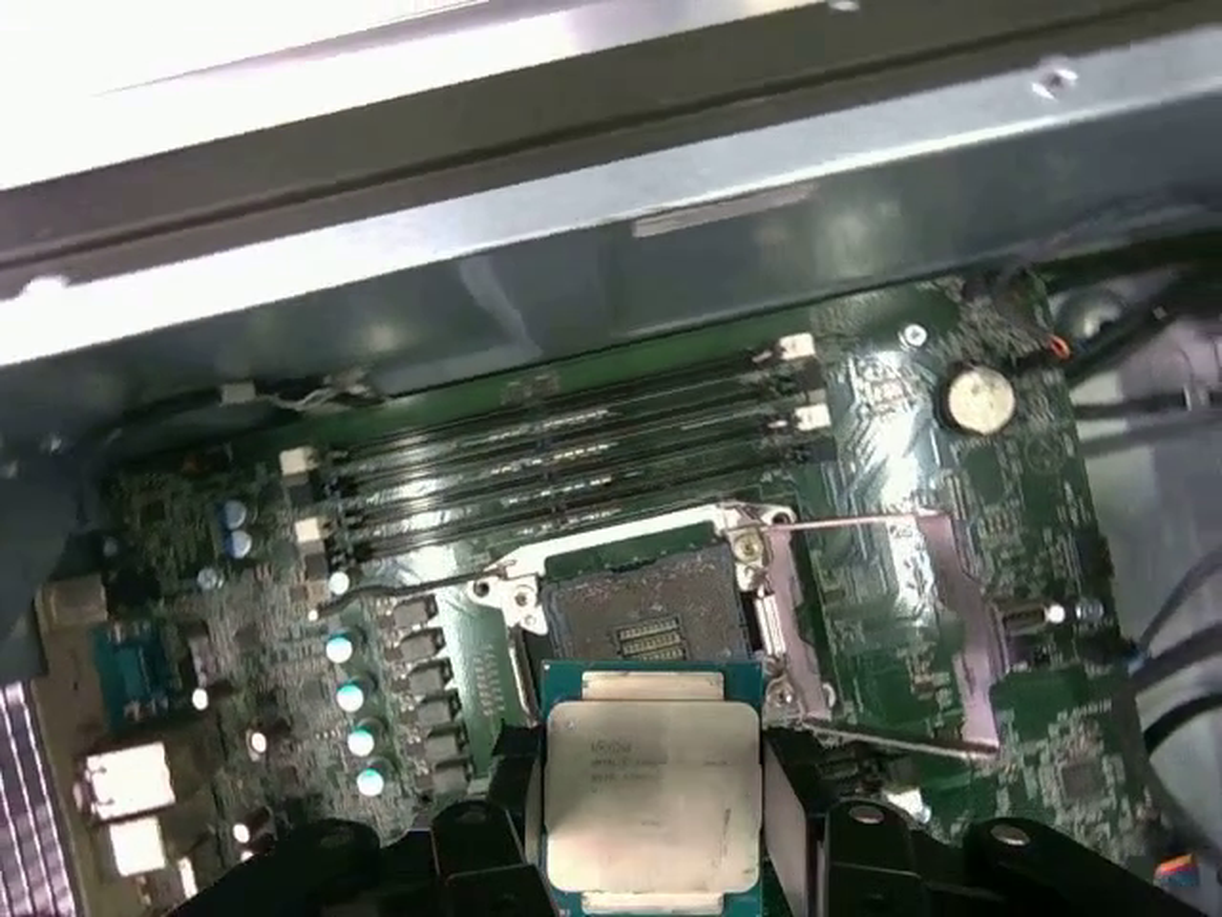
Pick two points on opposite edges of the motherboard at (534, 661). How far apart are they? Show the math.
Real size ≈ 30.5 cm
Edge pixels: (103, 737), (1107, 561)
Size in pixels = √((1107 - 103)² + (737 - 561)²) = 1019 px
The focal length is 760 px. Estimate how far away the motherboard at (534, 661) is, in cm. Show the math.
Distance from the camera = focal length · real size / size in pixels = 760 · 30.5 / 1019 = 22.7 cm
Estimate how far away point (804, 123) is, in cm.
8.4
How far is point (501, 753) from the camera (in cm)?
14.5
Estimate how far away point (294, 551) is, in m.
0.235
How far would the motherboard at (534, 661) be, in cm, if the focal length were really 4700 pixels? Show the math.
Distance from the camera = focal length · real size / size in pixels = 4700 · 30.5 / 1019 = 140.7 cm
